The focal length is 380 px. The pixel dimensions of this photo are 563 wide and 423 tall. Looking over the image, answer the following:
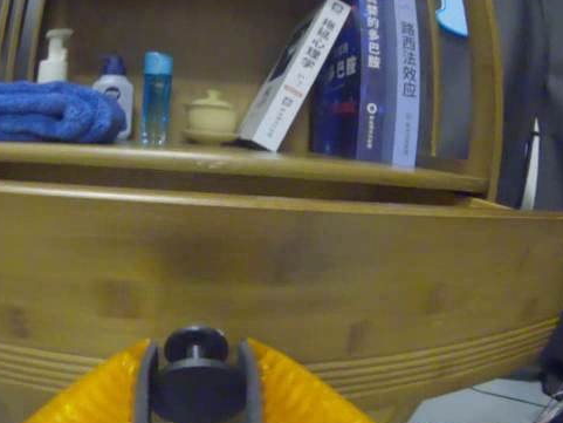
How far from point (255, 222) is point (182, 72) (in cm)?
51.5

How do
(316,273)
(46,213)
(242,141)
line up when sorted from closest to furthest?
1. (46,213)
2. (316,273)
3. (242,141)

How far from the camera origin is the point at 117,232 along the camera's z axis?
0.132 m

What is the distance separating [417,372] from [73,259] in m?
0.183

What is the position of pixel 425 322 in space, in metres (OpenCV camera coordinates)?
(0.076, 0.064, 0.180)

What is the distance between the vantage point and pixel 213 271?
0.145 m

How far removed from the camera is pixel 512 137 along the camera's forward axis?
0.884 meters

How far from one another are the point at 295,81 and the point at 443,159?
20.3cm

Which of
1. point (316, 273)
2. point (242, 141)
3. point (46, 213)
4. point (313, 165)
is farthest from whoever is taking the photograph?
point (242, 141)

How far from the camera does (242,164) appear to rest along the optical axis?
0.259 meters

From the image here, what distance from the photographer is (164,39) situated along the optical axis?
54.6 centimetres

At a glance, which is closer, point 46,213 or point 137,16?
point 46,213

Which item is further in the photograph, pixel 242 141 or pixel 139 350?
pixel 242 141

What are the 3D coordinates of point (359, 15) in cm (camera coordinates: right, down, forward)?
(11.4, -28.1, 42.6)

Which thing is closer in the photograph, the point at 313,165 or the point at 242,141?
the point at 313,165

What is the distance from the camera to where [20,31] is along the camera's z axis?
395mm

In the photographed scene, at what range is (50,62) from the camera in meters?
0.433

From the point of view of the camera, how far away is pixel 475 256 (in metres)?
0.179

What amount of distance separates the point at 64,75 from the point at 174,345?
0.503 metres

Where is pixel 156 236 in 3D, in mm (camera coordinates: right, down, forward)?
(-46, 11, 136)

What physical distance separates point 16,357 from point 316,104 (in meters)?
0.558

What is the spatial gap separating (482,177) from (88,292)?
0.345 metres

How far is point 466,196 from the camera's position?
331mm
